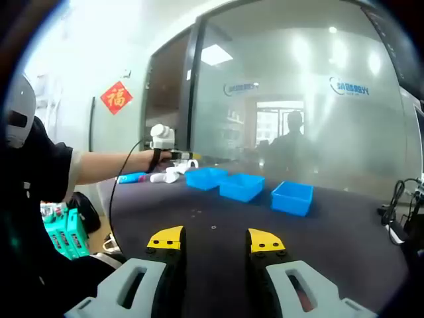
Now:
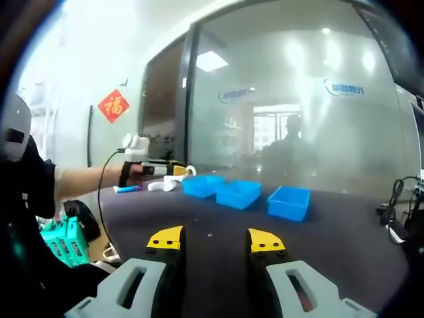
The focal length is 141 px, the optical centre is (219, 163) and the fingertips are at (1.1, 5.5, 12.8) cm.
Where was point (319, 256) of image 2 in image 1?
[320, 252]
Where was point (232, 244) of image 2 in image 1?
[234, 239]
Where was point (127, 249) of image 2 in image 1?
[128, 240]
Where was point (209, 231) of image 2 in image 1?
[212, 223]
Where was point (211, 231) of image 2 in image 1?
[214, 223]
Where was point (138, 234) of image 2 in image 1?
[139, 227]
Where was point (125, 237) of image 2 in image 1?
[127, 229]
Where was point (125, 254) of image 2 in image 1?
[126, 246]
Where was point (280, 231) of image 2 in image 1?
[281, 228]
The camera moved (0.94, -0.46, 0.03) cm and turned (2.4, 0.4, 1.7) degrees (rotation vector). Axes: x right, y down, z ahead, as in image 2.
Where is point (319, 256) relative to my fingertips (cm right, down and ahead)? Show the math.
Same point in image 1: (320, 252)
Lens distortion: too large to triangulate
Depth by eye: about 17.1 cm
Right of the camera: about 18.9 cm
Down from the camera: about 17.4 cm
From the fingertips = (right, down, depth) - fingertips = (18.9, 17.4, 17.1) - (1.1, 5.5, 12.8) = (17.8, 11.9, 4.3) cm
Would the fingertips close on that exact spot? no
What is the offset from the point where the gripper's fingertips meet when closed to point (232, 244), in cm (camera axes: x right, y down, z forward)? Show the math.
Same point in image 1: (234, 239)
Lens distortion: too large to triangulate
Depth by eye: about 25.1 cm
Right of the camera: about 2.7 cm
Down from the camera: about 16.4 cm
From the fingertips = (right, down, depth) - fingertips = (2.7, 16.4, 25.1) - (1.1, 5.5, 12.8) = (1.6, 10.9, 12.3) cm
Would the fingertips close on that exact spot? no
